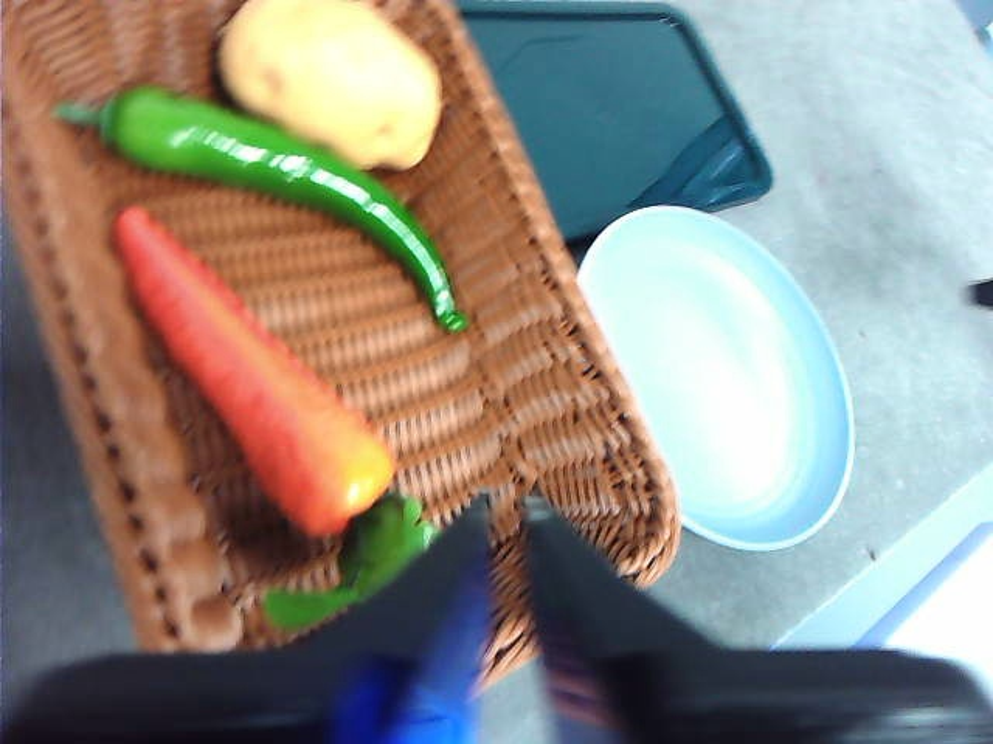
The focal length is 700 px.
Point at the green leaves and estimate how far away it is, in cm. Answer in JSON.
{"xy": [365, 551], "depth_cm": 23.6}
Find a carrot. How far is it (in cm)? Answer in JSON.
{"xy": [250, 372], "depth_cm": 24.3}
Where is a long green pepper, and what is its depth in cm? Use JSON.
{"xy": [295, 169], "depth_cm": 29.0}
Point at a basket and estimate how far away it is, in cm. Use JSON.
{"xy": [598, 451], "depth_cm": 29.7}
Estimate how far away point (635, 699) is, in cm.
6.5
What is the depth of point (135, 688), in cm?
5.3
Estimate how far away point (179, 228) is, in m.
0.286
